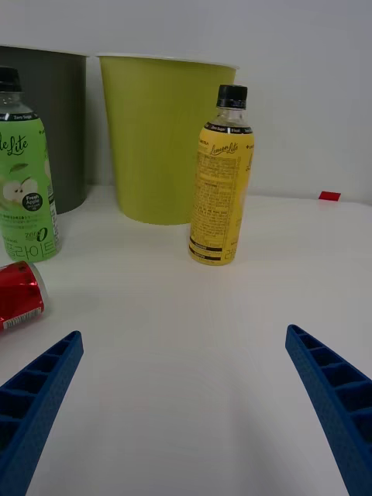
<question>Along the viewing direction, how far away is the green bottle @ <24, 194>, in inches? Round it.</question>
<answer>13 in.</answer>
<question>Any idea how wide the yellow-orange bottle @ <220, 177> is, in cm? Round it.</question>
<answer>6 cm.</answer>
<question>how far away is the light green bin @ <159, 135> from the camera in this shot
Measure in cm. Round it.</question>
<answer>41 cm.</answer>
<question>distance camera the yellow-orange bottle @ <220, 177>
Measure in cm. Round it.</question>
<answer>33 cm.</answer>
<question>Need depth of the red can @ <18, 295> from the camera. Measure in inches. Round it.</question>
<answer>10 in.</answer>
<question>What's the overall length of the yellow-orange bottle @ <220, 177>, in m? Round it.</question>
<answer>0.20 m.</answer>
